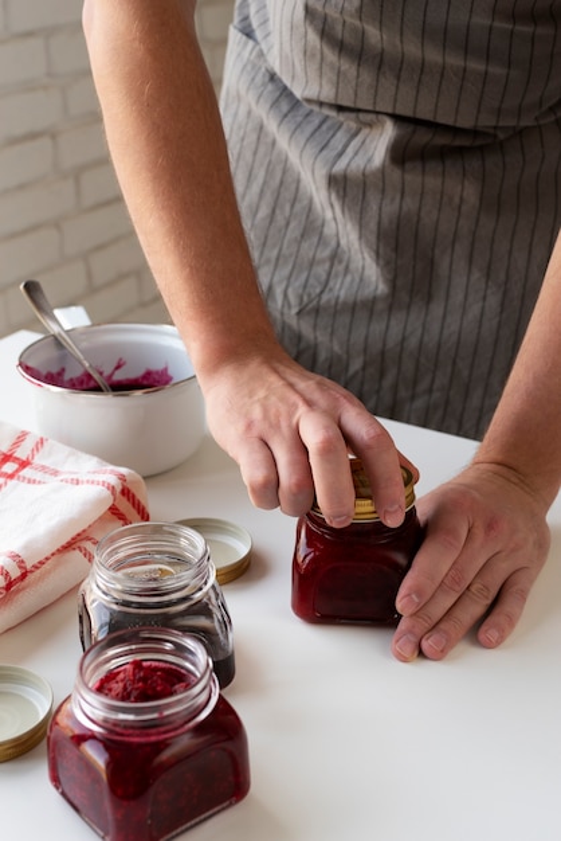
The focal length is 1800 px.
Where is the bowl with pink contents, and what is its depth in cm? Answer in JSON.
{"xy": [133, 401], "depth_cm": 131.6}
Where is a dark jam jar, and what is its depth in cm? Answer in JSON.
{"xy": [146, 738], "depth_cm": 97.7}
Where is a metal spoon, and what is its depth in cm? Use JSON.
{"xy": [58, 328], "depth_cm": 140.1}
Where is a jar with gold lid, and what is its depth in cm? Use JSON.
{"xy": [353, 559], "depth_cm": 114.0}
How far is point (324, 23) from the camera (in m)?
1.497
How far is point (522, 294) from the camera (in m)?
1.601
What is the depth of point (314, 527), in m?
1.144
